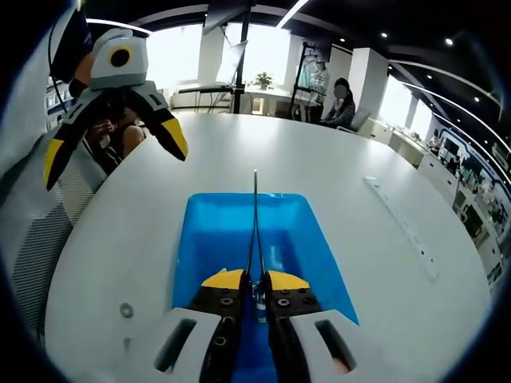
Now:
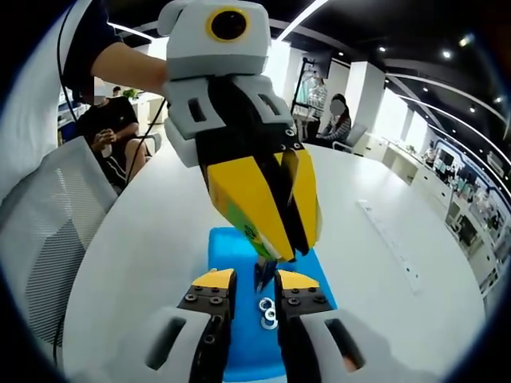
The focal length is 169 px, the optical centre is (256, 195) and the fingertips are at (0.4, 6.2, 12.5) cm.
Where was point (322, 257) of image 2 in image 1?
[326, 230]
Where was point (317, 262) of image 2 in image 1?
[321, 236]
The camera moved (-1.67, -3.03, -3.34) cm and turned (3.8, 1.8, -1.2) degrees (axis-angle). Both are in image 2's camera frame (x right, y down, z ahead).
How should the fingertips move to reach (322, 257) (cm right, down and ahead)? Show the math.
In image 1: (326, 230)
Lens distortion: too large to triangulate
Estimated depth ≈ 24.1 cm
Right of the camera ≈ 10.4 cm
Down from the camera ≈ 9.8 cm
Offset = (right, down, depth) - fingertips = (10.4, 9.8, 24.1) - (0.4, 6.2, 12.5) = (10.0, 3.6, 11.6) cm
Between the fingers? no
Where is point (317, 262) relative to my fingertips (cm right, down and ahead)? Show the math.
In image 1: (321, 236)
Lens distortion: too large to triangulate
Estimated depth ≈ 17.2 cm
Right of the camera ≈ 6.9 cm
Down from the camera ≈ 7.6 cm
Offset = (right, down, depth) - fingertips = (6.9, 7.6, 17.2) - (0.4, 6.2, 12.5) = (6.5, 1.4, 4.7) cm
Between the fingers? no
